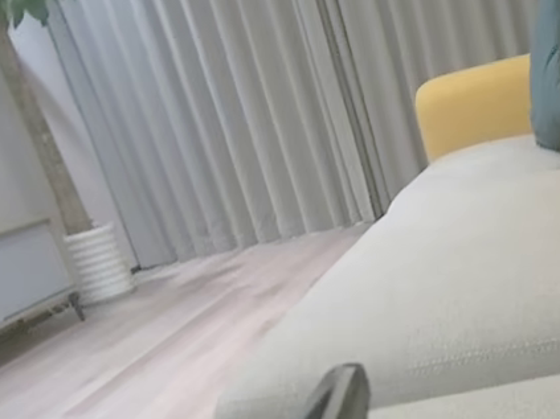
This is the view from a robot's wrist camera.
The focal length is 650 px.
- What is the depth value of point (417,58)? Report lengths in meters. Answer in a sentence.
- From the lens, point (417,58) is about 3.750 m away.
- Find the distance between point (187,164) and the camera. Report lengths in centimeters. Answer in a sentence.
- In camera coordinates, point (187,164) has a depth of 428.2 cm.
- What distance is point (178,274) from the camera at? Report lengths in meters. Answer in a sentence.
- Point (178,274) appears at a camera distance of 3.949 m.
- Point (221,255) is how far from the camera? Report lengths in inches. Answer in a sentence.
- The camera sees point (221,255) at a depth of 162.0 in.
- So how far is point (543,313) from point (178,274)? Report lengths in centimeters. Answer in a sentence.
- A straight line from point (543,313) to point (178,274) would be 342.0 cm long.
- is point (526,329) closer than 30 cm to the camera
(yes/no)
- no
